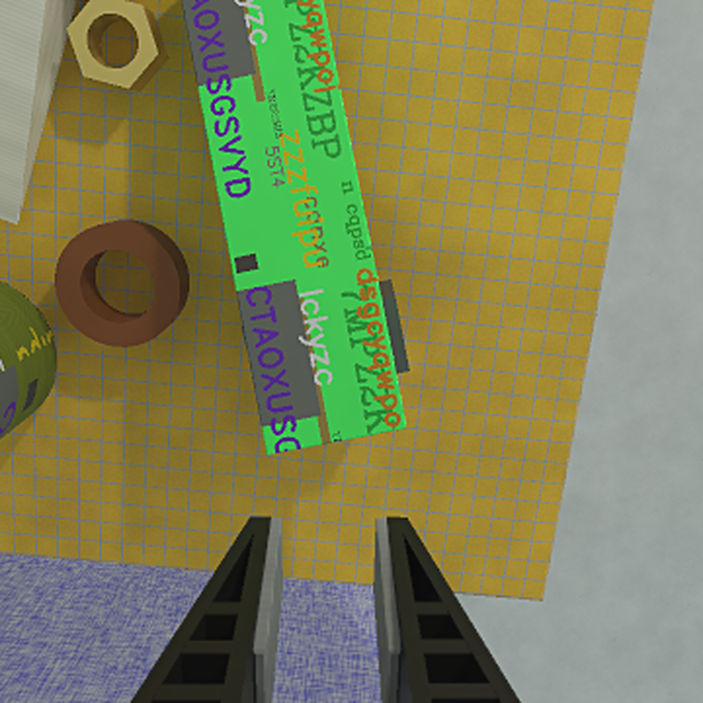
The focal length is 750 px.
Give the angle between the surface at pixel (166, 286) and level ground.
About 0 degrees.

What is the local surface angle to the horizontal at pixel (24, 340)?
About 90 degrees.

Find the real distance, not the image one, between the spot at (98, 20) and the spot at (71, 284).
About 10.8 centimeters.

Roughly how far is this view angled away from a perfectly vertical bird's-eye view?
About 15 degrees.

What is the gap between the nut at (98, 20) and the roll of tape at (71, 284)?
About 5.5 centimeters.

